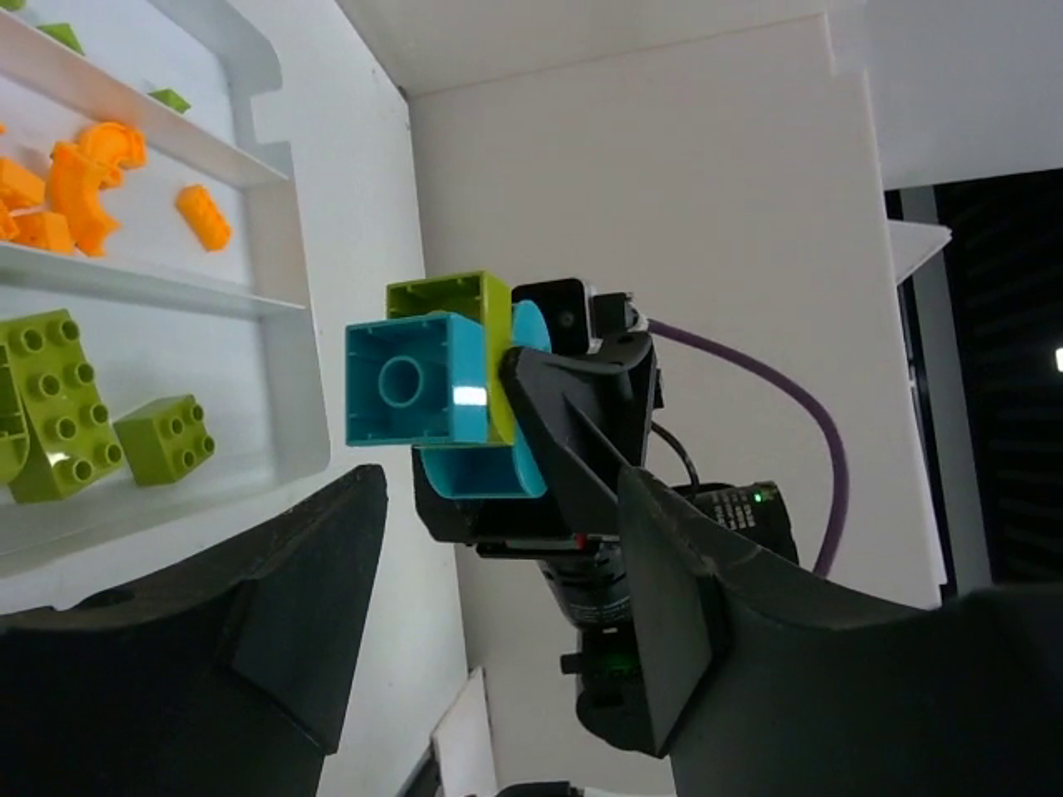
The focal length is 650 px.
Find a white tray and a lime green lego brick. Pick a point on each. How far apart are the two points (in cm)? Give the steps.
White tray: at (178, 319), depth: about 32.5 cm
Lime green lego brick: at (75, 452), depth: about 23.2 cm
Offset in the image plane: about 6.2 cm
Depth offset = 32.5 - 23.2 = 9.3 cm
Straight-line distance = sqrt(offset in the image plane^2 + depth offset^2) = sqrt(6.2^2 + 9.3^2) = 11.2 cm
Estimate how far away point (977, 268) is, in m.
3.51
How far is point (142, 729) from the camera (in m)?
0.06
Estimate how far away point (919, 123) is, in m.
1.07
